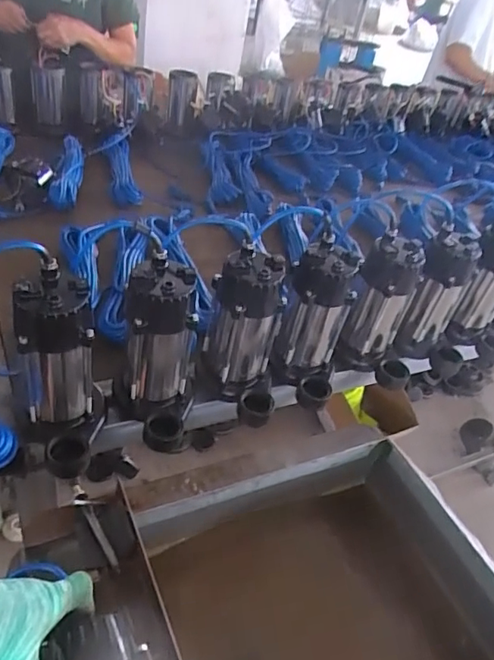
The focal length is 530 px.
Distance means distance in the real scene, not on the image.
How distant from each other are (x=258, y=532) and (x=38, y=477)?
0.957 meters

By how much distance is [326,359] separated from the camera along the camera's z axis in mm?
893

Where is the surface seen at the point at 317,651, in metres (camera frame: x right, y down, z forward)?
(0.099, 0.455, 0.747)

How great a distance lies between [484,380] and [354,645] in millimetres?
1574

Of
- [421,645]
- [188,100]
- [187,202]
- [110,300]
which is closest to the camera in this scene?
[421,645]

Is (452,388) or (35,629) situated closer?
(35,629)

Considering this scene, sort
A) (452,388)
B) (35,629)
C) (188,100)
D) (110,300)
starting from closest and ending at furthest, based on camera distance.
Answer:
(35,629) < (110,300) < (188,100) < (452,388)

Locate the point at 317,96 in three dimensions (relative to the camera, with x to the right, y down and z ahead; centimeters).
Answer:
(22.5, -74.1, 167.6)

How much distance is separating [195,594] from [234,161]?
110.7 centimetres

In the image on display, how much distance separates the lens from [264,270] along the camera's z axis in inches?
28.13

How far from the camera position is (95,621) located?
48.9 cm

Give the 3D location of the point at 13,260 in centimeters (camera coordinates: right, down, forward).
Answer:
(-37.0, -11.0, 83.4)

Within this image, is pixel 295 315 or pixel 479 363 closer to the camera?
pixel 295 315

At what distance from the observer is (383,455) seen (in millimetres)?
846

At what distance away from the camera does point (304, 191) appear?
1.459m

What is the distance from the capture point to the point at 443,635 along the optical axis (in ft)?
2.406

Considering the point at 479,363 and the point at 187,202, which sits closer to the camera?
the point at 187,202

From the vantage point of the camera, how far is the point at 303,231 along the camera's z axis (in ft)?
4.142

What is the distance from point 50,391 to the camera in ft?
2.242

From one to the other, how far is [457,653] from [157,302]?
62.5 centimetres

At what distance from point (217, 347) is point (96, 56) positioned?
0.993 meters

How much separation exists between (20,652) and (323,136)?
5.206ft

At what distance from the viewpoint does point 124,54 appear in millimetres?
1662
